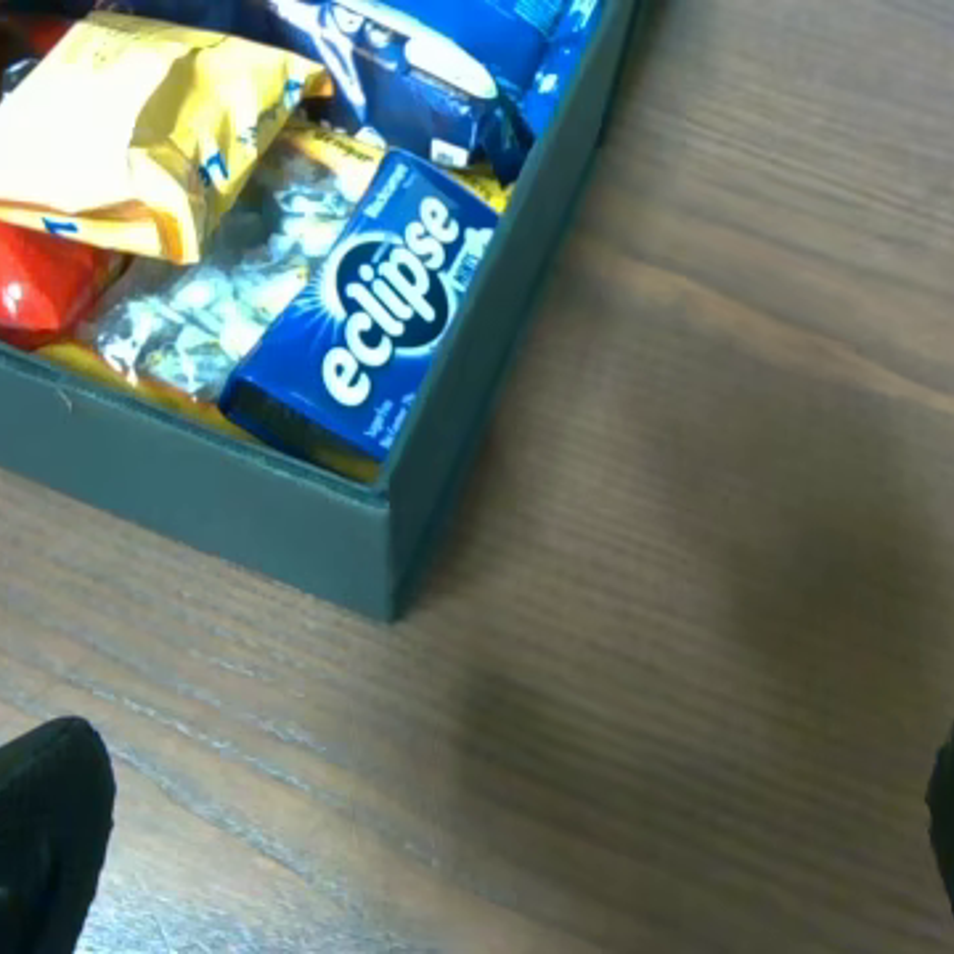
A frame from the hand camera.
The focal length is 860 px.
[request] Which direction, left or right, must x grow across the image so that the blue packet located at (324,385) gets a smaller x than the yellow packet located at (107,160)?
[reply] Left.
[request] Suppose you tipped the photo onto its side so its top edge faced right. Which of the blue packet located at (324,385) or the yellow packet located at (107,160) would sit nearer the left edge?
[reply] The blue packet.
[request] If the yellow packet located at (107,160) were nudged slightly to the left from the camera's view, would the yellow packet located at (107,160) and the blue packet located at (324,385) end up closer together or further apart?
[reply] Further apart.
